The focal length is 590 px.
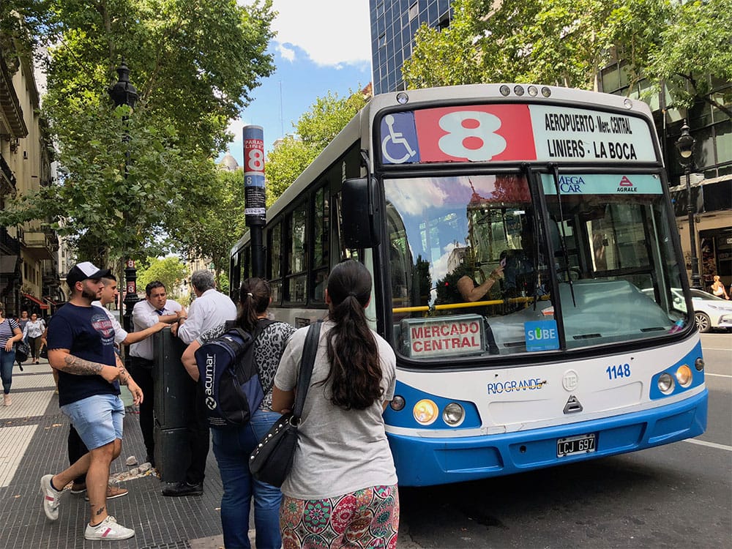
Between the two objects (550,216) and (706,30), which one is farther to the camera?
(706,30)

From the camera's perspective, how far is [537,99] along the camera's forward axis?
14.6 feet

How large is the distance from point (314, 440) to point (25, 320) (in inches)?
772

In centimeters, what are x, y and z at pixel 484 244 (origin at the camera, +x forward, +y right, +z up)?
(422, 85, 21)

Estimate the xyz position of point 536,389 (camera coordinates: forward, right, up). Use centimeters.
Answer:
(399, 115, -78)

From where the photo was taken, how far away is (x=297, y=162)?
35969 millimetres

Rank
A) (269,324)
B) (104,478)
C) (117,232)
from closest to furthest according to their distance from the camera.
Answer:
(269,324)
(104,478)
(117,232)

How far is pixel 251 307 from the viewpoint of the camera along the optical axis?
3279 millimetres

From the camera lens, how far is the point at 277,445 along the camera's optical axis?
2.23 meters

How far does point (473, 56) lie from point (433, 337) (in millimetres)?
20475

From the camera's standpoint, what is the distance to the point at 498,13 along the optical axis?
2106 centimetres

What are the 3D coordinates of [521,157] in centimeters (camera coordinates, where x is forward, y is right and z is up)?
(429, 113, 85)

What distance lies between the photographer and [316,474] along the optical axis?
2.18 meters

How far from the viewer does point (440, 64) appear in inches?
904

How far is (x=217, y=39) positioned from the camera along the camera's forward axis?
18.1 m

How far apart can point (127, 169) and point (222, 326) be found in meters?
6.87

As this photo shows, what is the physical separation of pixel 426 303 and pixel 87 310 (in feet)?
7.81

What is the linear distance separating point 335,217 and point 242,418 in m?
2.52

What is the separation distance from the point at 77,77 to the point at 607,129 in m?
21.1

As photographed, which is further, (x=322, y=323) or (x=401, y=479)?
(x=401, y=479)

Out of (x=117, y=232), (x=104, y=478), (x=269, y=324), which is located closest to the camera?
(x=269, y=324)

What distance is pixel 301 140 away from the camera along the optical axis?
38094 millimetres
